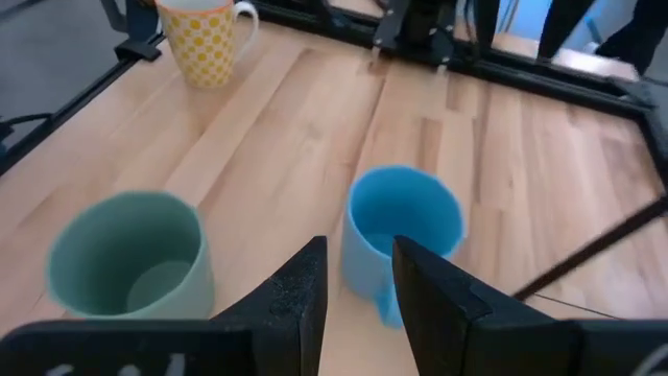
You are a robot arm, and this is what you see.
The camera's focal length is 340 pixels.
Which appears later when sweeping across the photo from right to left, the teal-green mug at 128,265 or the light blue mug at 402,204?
The teal-green mug
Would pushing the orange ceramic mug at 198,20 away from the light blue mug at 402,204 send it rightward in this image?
No
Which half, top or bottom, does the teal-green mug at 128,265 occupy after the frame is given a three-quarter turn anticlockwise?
Top
